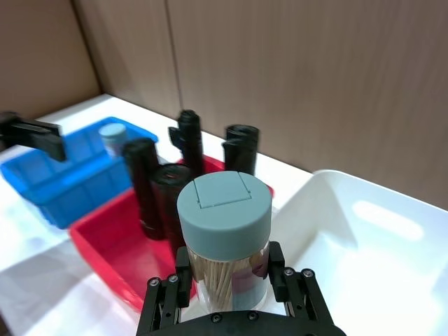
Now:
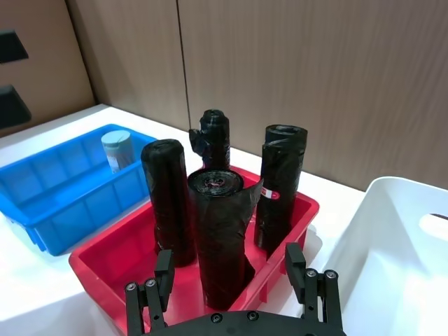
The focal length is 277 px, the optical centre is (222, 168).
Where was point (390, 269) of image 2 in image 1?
[332, 246]
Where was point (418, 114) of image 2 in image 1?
[368, 114]
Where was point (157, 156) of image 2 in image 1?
[134, 153]
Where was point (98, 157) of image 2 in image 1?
[98, 146]
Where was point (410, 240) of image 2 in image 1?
[347, 223]
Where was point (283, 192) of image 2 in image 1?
hidden
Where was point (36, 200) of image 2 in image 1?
[46, 183]
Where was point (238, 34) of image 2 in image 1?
[219, 37]
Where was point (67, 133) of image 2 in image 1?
[74, 122]
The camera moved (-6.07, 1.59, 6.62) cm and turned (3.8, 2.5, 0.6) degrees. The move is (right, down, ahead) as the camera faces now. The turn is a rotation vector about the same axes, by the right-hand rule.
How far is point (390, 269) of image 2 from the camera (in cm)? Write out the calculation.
Match in image 1: (332, 246)
Lens distortion: small
Corrected for the turn = (332, 246) rotated by (-3.8, -2.5, -0.6) degrees = (321, 264)
Parallax in x = 321 − 390 = -69 px
Pixels from centre = 321 − 222 = 99 px
Depth = (focal length × move right − pixels from centre × move ahead) ÷ parallax = (277 × (-6.07) − 99 × 6.62) ÷ (-69) = (-1681.39 − 655.38) ÷ (-69) = -2336.77 ÷ (-69) = 33.9 cm
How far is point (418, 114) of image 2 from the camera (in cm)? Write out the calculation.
Match in image 1: (368, 114)
Lens distortion: small
Corrected for the turn = (368, 114) rotated by (-3.8, -2.5, -0.6) degrees = (351, 132)
Parallax in x = 351 − 418 = -67 px
Pixels from centre = 351 − 222 = 129 px
Depth = (focal length × move right − pixels from centre × move ahead) ÷ parallax = (277 × (-6.07) − 129 × 6.62) ÷ (-67) = (-1681.39 − 853.98) ÷ (-67) = -2535.37 ÷ (-67) = 37.8 cm
